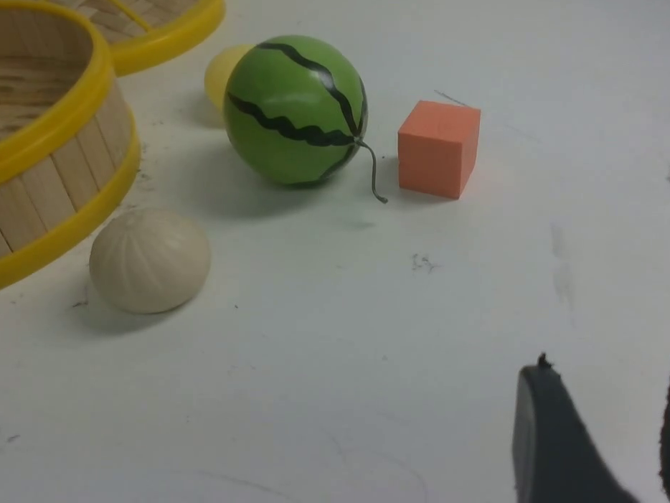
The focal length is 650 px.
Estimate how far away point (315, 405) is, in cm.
26.3
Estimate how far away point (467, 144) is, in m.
0.321
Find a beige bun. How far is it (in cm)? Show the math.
Position in the image: (151, 259)
Opposite edges: (89, 261), (210, 261)
Apparent size = 210 − 89 = 121 px
Real size ≈ 5.2 cm
Depth = focal length × real size ÷ apparent size = 650 × 5.2 ÷ 121 = 27.9 cm
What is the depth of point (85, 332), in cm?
29.3
